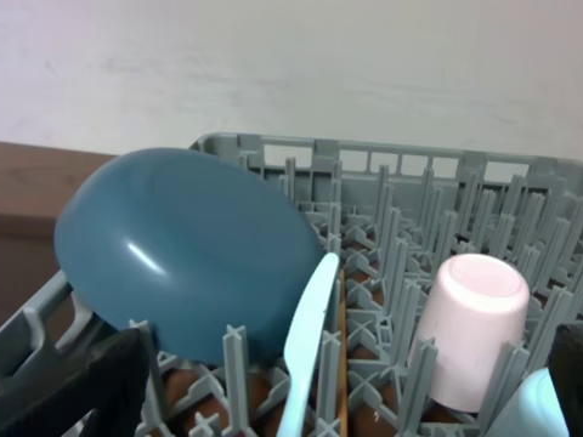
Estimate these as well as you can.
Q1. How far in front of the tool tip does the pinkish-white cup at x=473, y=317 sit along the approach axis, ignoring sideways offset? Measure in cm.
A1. 11.6 cm

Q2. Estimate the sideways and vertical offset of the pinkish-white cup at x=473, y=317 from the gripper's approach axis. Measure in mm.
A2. Right by 72 mm and down by 80 mm

